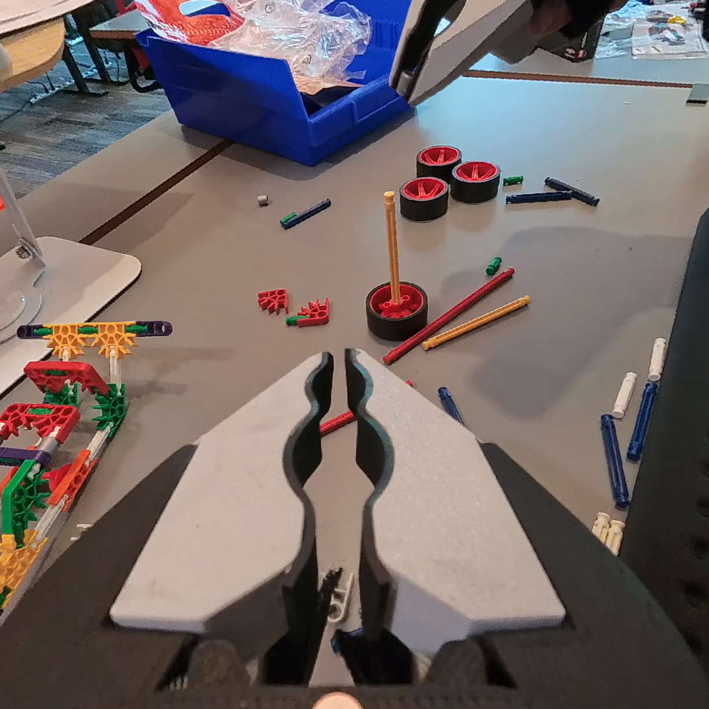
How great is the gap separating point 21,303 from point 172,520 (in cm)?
40.8

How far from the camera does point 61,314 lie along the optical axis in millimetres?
387

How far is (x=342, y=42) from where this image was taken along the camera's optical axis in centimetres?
53.4

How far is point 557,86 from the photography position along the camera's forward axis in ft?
1.989

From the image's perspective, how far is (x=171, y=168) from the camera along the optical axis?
1.886 ft

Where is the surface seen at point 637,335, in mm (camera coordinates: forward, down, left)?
(310, -9, -182)

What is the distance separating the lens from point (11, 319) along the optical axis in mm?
377

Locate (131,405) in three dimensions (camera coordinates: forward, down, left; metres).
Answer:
(0.311, 0.038, 0.154)

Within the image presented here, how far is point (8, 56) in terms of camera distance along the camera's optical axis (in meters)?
0.320

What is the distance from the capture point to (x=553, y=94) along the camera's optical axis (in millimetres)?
591

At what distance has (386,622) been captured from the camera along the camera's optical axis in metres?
0.069

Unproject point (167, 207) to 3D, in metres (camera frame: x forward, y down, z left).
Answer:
(0.506, -0.150, 0.200)

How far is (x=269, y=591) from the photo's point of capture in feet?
0.208
